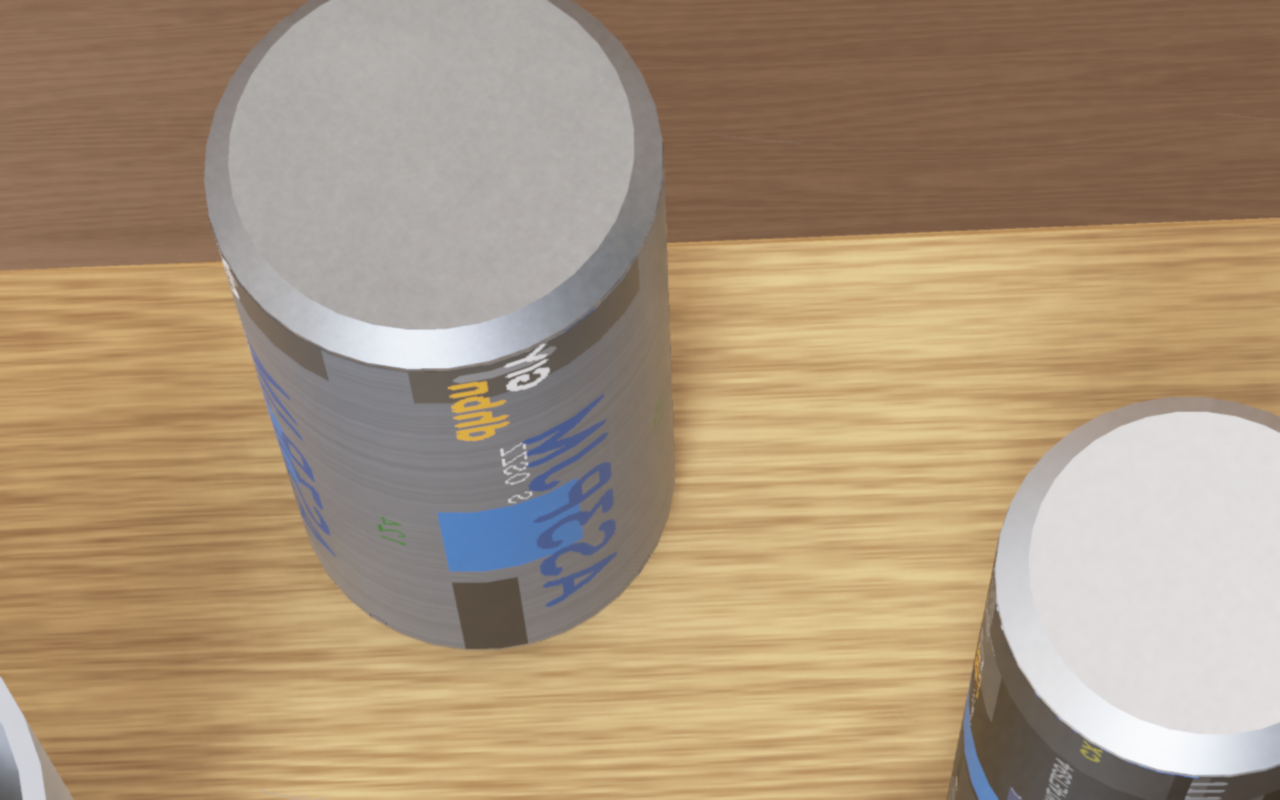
Can you estimate how far point column 610, row 355 is from the can at column 456, row 304, in cm? -> About 3.2 centimeters
Depth reading at the can at column 456, row 304, in cm? -> About 45.8 centimeters
How far back from the lens is point column 986, row 565, in cm? -> About 57.1 centimeters
How much distance lies between point column 986, row 565 and point column 390, row 232, point to point, in cm? -> About 15.3 centimeters
